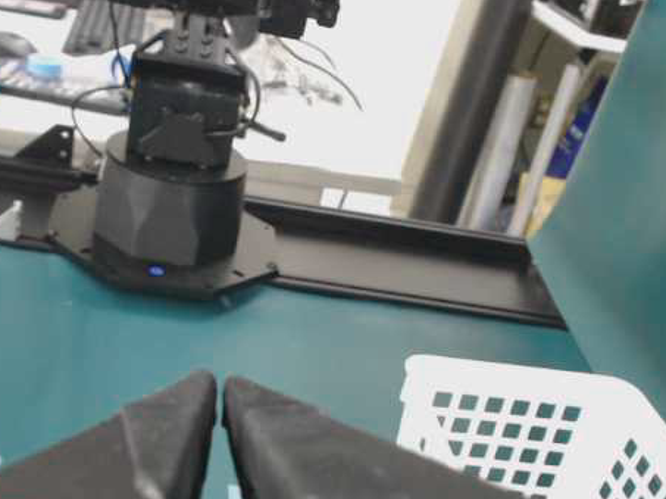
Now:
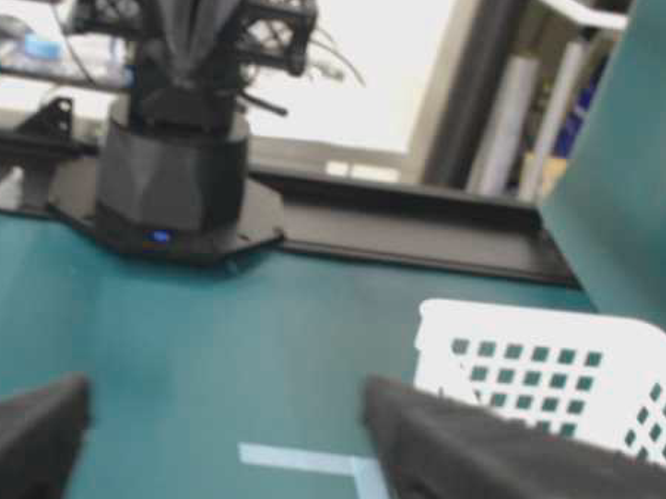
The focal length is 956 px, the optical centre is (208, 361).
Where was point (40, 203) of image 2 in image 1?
[39, 235]
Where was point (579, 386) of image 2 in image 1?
[557, 439]
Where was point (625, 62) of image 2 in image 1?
[614, 109]
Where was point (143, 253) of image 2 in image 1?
[138, 288]
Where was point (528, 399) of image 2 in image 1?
[507, 450]
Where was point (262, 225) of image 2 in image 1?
[256, 261]
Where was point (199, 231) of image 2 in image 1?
[194, 267]
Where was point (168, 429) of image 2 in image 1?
hidden
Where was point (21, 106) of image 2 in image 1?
[21, 128]
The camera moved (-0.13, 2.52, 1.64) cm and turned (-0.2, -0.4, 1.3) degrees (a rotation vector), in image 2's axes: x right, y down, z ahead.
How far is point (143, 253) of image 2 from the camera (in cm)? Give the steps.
Same point in image 1: (138, 288)
Lens distortion: small
Corrected for the turn = (138, 288) rotated by (0.2, 0.4, -1.3) degrees = (143, 286)
Disparity in y = 286 - 253 = 33 px
Pixels from centre = 286 - 361 = -75 px
Depth = (focal length × move down - pixels from centre × move ahead) / disparity = (956 × 2.52 - (-75) × 1.64) / 33 = (2409.12 - (-123)) / 33 = 2532.12 / 33 = 76.7 cm
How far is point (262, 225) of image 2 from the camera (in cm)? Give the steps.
Same point in image 1: (256, 261)
Lens distortion: small
Corrected for the turn = (256, 261) rotated by (0.2, 0.4, -1.3) degrees = (260, 256)
Disparity in y = 256 - 225 = 31 px
Pixels from centre = 256 - 361 = -105 px
Depth = (focal length × move down - pixels from centre × move ahead) / disparity = (956 × 2.52 - (-105) × 1.64) / 31 = (2409.12 - (-172.2)) / 31 = 2581.32 / 31 = 83.3 cm
